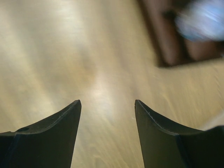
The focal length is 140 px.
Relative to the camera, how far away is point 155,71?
1.086 ft

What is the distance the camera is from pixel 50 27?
0.846 feet

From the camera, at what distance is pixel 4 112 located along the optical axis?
0.860 ft

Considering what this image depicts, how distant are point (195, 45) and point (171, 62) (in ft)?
0.168

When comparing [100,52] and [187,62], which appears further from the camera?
[100,52]

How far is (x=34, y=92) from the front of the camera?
0.270 metres

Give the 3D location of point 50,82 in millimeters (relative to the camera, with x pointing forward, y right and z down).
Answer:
(275, -124, -5)

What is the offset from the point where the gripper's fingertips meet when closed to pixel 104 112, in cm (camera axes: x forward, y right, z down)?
(16.6, -1.2, 4.3)

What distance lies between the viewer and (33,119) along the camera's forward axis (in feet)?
0.912

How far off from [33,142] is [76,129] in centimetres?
6.8

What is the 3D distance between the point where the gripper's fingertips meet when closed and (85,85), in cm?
15.5

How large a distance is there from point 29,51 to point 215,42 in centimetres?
32.6

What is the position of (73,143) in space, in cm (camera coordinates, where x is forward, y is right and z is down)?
(12.2, -3.5, 5.2)

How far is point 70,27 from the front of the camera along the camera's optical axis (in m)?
0.267

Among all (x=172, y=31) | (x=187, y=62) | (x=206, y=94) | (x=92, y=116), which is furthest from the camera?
(x=206, y=94)

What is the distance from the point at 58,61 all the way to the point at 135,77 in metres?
0.171

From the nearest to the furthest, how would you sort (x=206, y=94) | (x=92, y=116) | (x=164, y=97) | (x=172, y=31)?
(x=172, y=31) < (x=92, y=116) < (x=164, y=97) < (x=206, y=94)

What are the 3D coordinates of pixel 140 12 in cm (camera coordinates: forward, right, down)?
(29.7, 6.0, -15.8)

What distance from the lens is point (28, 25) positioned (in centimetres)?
24.8

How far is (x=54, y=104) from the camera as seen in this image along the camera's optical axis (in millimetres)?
284

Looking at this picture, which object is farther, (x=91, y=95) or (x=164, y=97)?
(x=164, y=97)

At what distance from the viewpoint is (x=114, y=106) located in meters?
0.319

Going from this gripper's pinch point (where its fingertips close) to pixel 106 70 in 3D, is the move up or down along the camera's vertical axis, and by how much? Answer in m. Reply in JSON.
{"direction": "up", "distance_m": 0.051}

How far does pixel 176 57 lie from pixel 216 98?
234 mm

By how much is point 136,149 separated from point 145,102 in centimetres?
12.8

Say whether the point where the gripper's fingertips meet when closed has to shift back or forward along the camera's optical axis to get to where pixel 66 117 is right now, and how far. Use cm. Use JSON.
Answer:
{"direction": "back", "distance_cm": 4.5}

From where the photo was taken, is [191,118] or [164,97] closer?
[164,97]
